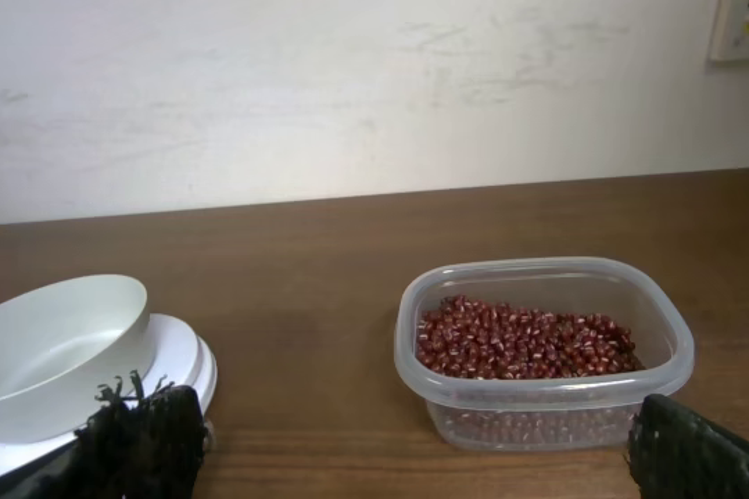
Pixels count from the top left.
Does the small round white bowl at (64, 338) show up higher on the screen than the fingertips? yes
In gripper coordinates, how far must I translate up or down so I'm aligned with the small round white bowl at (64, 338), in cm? down by 12 centimeters
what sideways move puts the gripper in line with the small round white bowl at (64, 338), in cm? left by 26 centimeters
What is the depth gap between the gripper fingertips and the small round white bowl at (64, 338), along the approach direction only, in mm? about 195 millimeters
